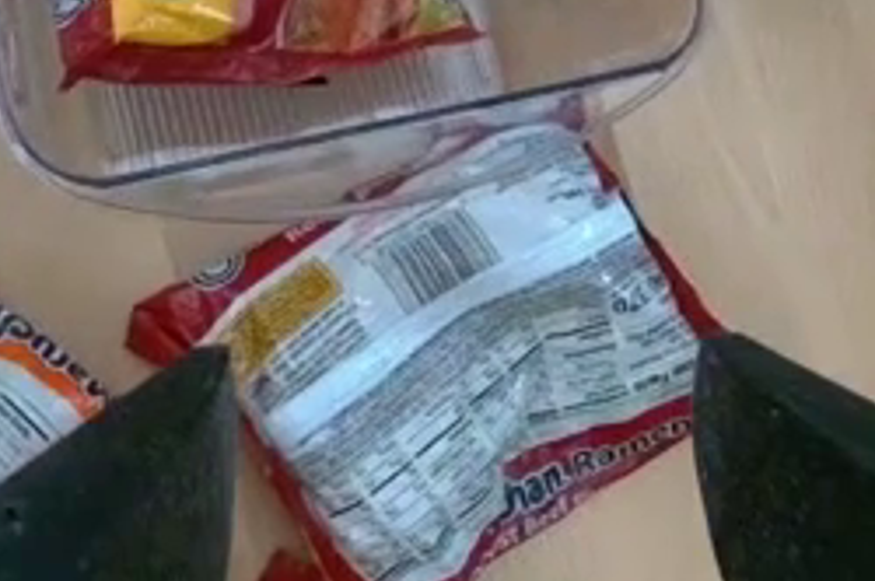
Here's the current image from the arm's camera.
Input: Would you say the red-and-silver packet is wider than 180 mm?
A) No
B) Yes
Output: A) No
Input: How far back from the lens is the red-and-silver packet?
A) 200 mm
B) 454 mm
C) 133 mm
D) 302 mm
Output: D) 302 mm
